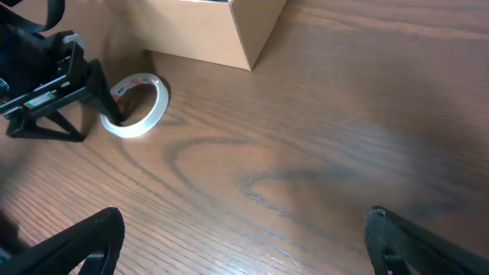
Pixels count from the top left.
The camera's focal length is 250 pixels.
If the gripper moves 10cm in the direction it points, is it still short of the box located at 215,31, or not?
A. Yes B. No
A
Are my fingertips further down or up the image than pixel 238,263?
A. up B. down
A
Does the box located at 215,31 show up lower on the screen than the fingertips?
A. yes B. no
B
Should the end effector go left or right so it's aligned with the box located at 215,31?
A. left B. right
A
